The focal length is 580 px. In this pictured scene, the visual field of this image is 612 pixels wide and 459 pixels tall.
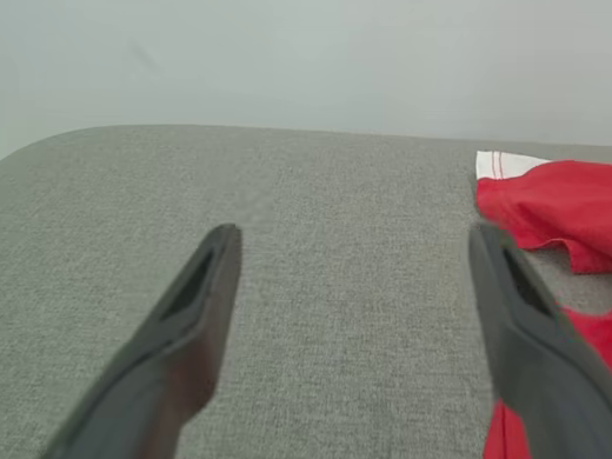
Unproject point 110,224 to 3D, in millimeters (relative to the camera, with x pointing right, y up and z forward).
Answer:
(-118, 4, 353)

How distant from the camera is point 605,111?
60.4cm

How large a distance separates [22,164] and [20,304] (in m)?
0.20

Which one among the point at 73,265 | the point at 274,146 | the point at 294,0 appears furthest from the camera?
the point at 294,0

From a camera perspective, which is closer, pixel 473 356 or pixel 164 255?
pixel 473 356

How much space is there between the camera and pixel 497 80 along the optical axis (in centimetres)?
60.3

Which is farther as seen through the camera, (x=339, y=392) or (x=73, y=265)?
(x=73, y=265)

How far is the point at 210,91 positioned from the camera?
0.65m

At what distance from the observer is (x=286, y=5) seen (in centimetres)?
59.2

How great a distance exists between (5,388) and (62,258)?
0.296ft

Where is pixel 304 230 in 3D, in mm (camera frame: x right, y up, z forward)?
(-1, 0, 333)

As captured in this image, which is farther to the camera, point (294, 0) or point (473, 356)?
point (294, 0)

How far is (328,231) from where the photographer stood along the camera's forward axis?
33.2 centimetres

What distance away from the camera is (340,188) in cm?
37.7

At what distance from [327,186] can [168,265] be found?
0.12m

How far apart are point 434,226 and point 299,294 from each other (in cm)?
9.6

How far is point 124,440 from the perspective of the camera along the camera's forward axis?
70 millimetres

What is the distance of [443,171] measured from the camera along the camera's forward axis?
1.320 feet

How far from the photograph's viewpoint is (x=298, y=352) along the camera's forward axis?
0.842ft

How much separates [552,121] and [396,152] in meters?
0.28

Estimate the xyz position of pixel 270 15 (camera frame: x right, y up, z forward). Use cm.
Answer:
(-4.0, 22.8, 59.9)

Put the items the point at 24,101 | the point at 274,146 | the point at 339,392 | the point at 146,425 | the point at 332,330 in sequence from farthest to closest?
1. the point at 24,101
2. the point at 274,146
3. the point at 332,330
4. the point at 339,392
5. the point at 146,425

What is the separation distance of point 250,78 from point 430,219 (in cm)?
36.5
